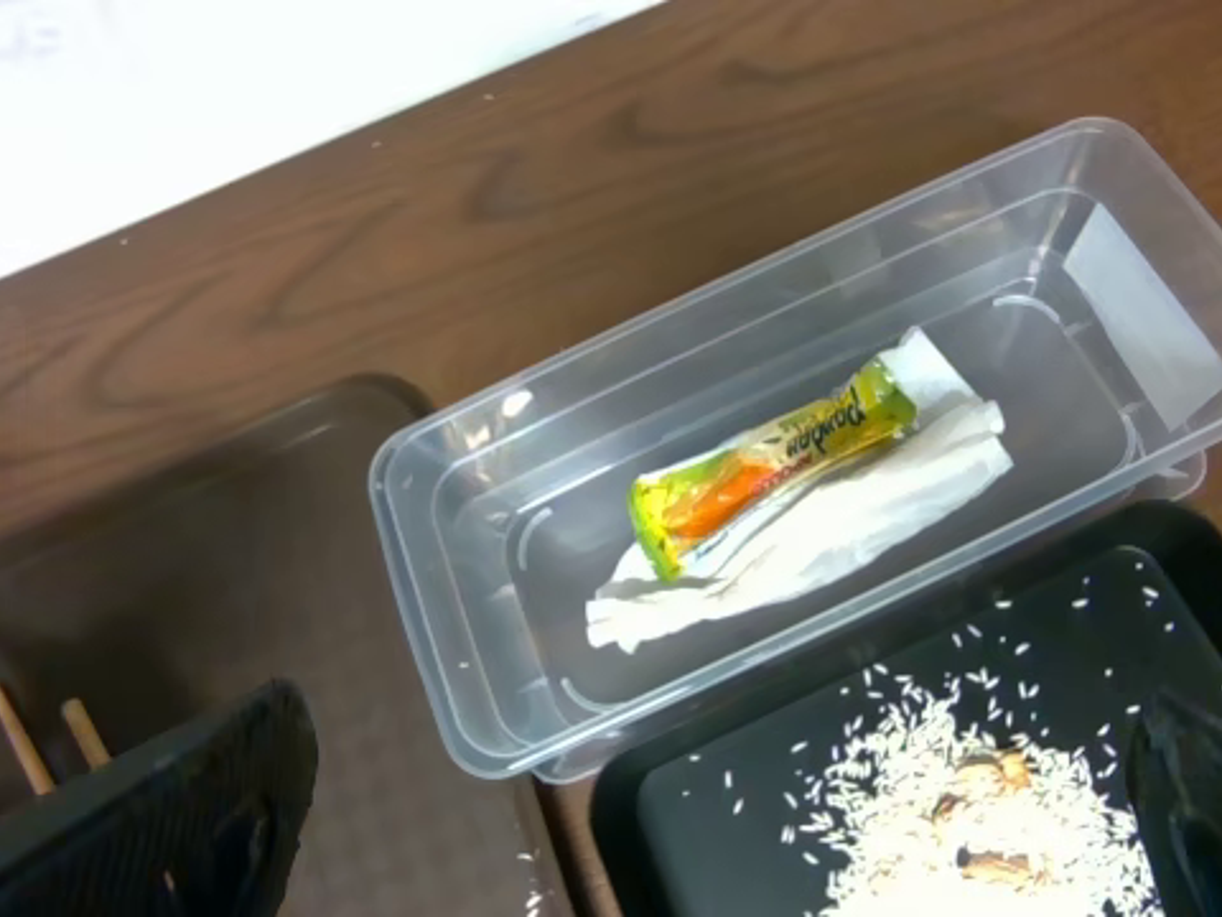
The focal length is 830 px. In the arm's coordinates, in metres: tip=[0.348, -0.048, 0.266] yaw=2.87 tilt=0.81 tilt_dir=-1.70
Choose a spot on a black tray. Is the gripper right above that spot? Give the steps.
Black tray: at (698, 857)
Spot straight below the gripper: (806, 773)
Offset right in the image ≈ -0.046 m
Offset up in the image ≈ -0.033 m
Image right, in the arm's axes = (cos(yaw), sin(yaw)) = (cos(2.87), sin(2.87)) = (-0.963, 0.268)
Image up, in the arm's axes = (-sin(yaw), cos(yaw)) = (-0.268, -0.963)
Move = offset right × image right + offset up × image up = -0.046 × (-0.963, 0.268) + (-0.033) × (-0.268, -0.963) = (0.053, 0.019) m
Goal = tip + move = (0.348, -0.048) + (0.053, 0.019) = (0.401, -0.029) m
Distance to move = √(0.053² + 0.019²) = 0.056 m
Lined up (within 0.02 m)? 0.056 ≥ 0.02, so no
